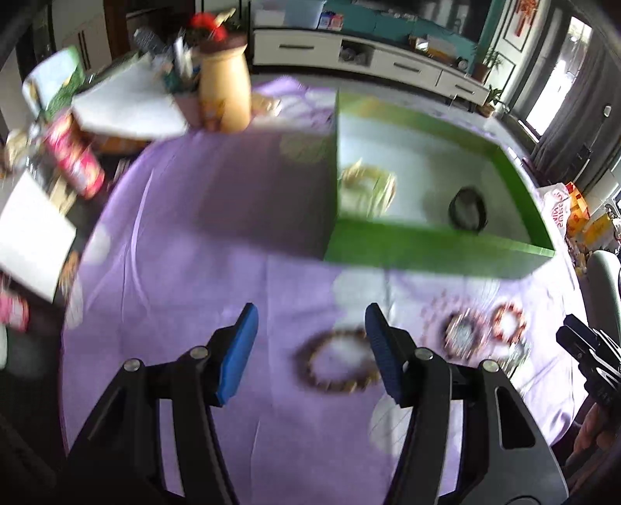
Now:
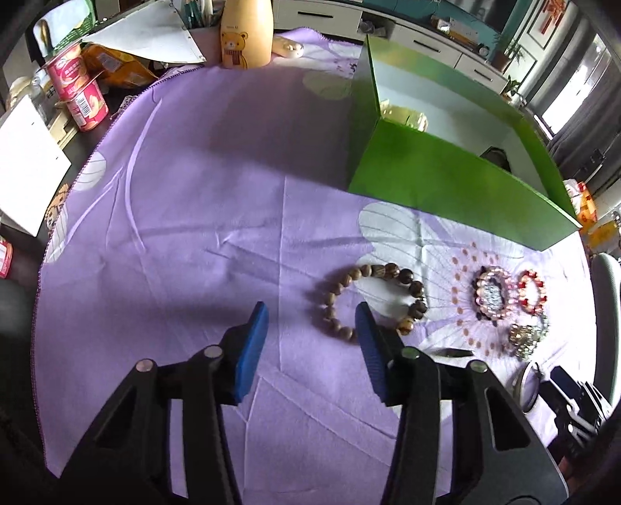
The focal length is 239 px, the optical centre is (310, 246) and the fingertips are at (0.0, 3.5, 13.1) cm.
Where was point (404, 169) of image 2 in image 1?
[373, 236]
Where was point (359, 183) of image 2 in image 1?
[333, 252]
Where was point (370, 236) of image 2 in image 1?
[343, 303]
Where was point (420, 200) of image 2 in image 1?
[391, 260]
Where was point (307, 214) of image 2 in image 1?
[288, 290]
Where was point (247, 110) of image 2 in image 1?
[231, 185]
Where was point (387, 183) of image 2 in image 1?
[360, 249]
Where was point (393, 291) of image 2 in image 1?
[365, 348]
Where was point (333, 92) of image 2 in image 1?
[310, 153]
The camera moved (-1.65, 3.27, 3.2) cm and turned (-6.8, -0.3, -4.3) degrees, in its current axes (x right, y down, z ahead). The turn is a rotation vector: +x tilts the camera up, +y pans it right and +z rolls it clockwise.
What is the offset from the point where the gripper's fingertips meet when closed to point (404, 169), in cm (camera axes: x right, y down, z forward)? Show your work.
Same point in image 1: (373, 236)
Lens distortion: too large to triangulate
Depth: about 14.3 cm
Right of the camera: about 6.1 cm
Down from the camera: about -5.1 cm
Offset = (right, down, depth) - fingertips = (6.1, -5.1, 14.3) - (0.0, 3.5, 13.1) = (6.1, -8.6, 1.2) cm
Is that point where the fingertips would close? no
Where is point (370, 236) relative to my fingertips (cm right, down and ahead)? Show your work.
Same point in image 1: (343, 303)
Lens distortion: small
With the camera's turn undone = (343, 303) rotated by (6.8, 0.3, 4.3) degrees = (340, 276)
Disparity in y = 276 - 236 = 40 px
Pixels from centre = 276 - 246 = 30 px
Depth = (focal length * move down - pixels from centre * move ahead) / disparity = (239 * 3.27 - 30 * 3.2) / 40 = (781.53 - 96) / 40 = 685.53 / 40 = 17.1 cm
Right of the camera = (x - centre x) * depth / focal length = (370 - 310) * 17.1 / 239 = 4.3 cm
Down from the camera = (y - centre y) * depth / focal length = (236 - 246) * 17.1 / 239 = -0.7 cm
Offset = (right, down, depth) - fingertips = (4.3, -0.7, 17.1) - (0.0, 3.5, 13.1) = (4.3, -4.2, 4.0) cm
Is that point where the fingertips would close? no
